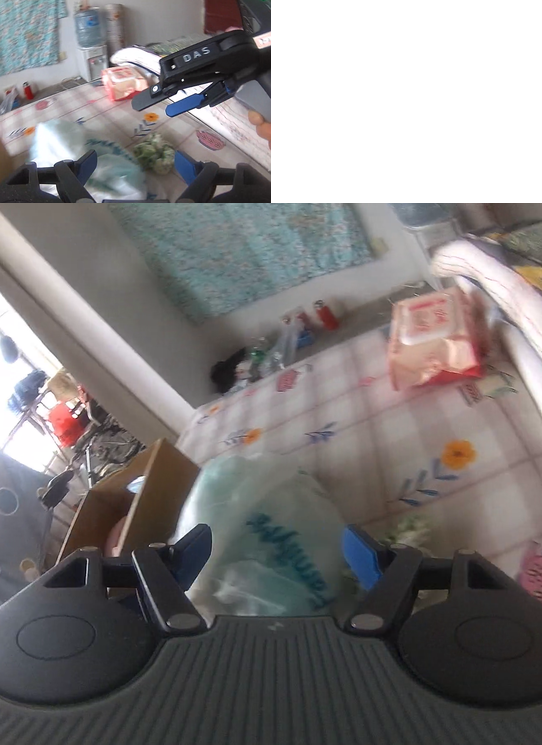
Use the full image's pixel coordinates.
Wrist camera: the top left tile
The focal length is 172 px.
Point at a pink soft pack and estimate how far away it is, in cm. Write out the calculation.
Pixel: (125, 82)
Edge pixels: (105, 88), (141, 74)
Span in the image = sqrt((141 - 105)**2 + (88 - 74)**2) = 39 px
True span ~ 11.6 cm
Distance = focal length * true span / span in the image = 172 * 11.6 / 39 = 51.2 cm
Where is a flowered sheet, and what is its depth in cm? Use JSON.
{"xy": [116, 117], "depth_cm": 43.9}
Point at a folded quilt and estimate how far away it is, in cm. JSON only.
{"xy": [141, 57], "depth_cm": 57.5}
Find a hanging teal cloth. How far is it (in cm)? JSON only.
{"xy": [8, 20], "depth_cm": 112.4}
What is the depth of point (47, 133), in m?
0.218
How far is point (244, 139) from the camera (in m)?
0.305
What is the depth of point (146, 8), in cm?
182.9
